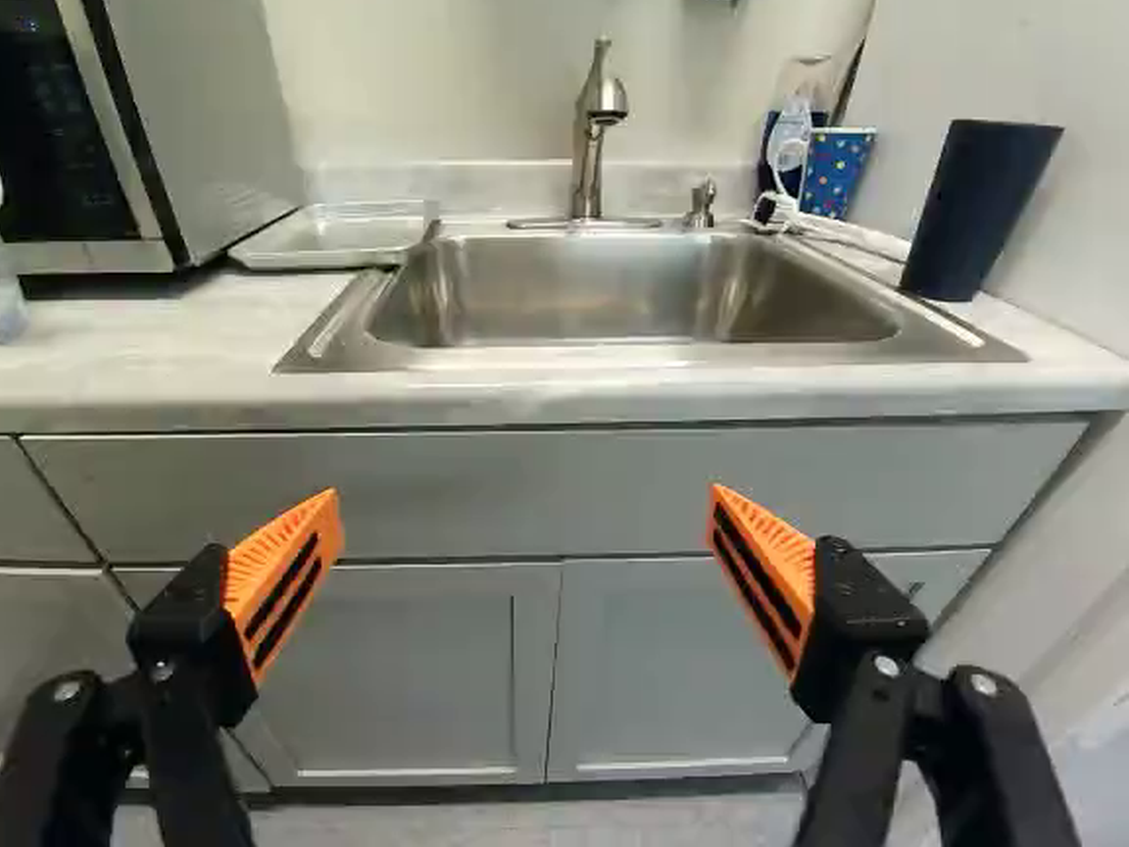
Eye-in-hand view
Confirm or deny: the smaller blue patterned cup at x=835, y=171 is wider than 4cm. True or false?
=> True.
Compare the depth of the smaller blue patterned cup at x=835, y=171 and the tall dark blue cup at x=977, y=208; which is closer to the camera? Answer in a sentence.
=> In this photo, of the smaller blue patterned cup at x=835, y=171 and the tall dark blue cup at x=977, y=208, the one closer to the camera is the tall dark blue cup.
Not the pixel distance, the real one: how far is the smaller blue patterned cup at x=835, y=171 from the tall dark blue cup at x=977, y=208? Round it. Answer in a sentence.
=> Measured in 3D, the distance from the smaller blue patterned cup at x=835, y=171 to the tall dark blue cup at x=977, y=208 is 29cm.
Give me the range from the camera to the soap pump. Round it. Answer in a sentence.
=> The soap pump lies at roughly 77cm from the camera.
